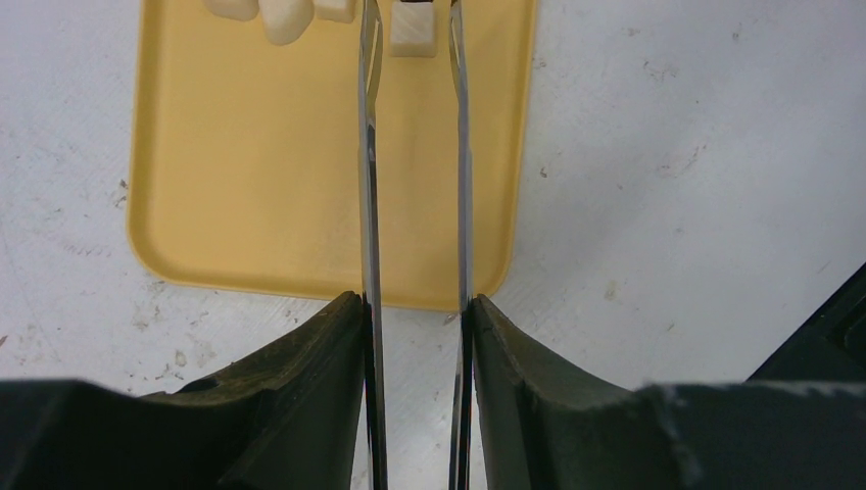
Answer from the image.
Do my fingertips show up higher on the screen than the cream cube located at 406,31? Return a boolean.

false

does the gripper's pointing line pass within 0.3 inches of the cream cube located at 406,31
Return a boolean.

false

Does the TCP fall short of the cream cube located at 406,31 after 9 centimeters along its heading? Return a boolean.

true

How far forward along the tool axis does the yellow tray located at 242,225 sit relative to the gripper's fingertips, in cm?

9.5 centimeters

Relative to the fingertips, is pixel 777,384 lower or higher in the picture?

lower

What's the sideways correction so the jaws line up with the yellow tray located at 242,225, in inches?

4.2 inches to the left

